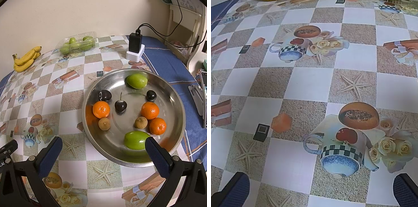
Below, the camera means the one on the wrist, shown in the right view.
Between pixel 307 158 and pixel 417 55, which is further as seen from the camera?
pixel 417 55

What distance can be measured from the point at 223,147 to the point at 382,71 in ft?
0.884

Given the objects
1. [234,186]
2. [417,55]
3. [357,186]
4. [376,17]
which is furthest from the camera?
[376,17]

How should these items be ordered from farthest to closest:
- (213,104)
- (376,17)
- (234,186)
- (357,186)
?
(376,17) → (213,104) → (357,186) → (234,186)

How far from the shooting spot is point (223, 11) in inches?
19.48

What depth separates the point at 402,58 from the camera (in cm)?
25.6

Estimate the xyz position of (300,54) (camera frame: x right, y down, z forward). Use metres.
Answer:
(-0.024, -0.086, 0.295)

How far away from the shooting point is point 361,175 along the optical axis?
0.605 feet

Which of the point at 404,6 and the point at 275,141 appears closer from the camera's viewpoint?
the point at 275,141

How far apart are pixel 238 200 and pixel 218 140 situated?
191mm

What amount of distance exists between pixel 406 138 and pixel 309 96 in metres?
0.146

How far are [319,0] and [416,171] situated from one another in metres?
0.417

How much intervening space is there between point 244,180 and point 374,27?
327 millimetres

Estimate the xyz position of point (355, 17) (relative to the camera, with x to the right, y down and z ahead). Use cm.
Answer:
(8.2, -18.2, 32.5)

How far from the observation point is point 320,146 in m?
0.209

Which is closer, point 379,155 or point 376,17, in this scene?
point 379,155

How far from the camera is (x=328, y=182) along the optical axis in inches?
7.37

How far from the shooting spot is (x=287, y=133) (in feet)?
0.742

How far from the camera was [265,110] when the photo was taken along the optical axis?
9.92 inches

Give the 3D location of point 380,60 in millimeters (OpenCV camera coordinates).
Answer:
(104, -71, 261)

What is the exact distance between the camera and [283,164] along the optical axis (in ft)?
0.678

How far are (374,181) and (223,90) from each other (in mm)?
291

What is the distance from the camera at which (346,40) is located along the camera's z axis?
0.966 ft
